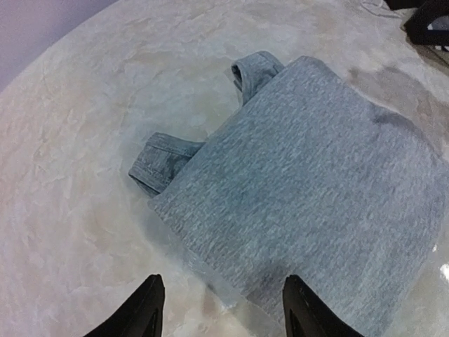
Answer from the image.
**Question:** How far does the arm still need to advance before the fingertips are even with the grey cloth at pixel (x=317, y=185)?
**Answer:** 10.0 cm

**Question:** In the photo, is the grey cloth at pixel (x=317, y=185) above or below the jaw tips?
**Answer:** above

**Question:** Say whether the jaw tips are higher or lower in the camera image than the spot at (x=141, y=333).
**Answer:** higher

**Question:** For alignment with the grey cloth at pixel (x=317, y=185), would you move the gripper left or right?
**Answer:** right

